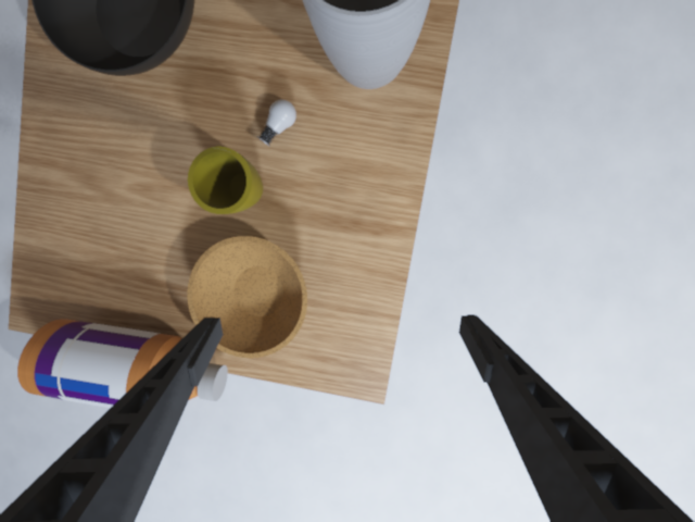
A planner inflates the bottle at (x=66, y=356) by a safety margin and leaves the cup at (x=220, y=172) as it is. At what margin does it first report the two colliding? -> 11.9 centimeters.
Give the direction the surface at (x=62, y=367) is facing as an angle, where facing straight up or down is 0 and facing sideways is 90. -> 15°.
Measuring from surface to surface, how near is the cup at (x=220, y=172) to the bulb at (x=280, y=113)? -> 2.2 centimeters.
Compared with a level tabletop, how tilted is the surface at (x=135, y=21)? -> 0°.
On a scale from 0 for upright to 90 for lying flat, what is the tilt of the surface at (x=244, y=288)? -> 90°.
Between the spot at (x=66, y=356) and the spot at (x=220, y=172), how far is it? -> 19.4 centimeters.
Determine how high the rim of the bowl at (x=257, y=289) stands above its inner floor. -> 3.0 centimeters.
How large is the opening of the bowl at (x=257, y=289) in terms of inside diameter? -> 9.5 centimeters.
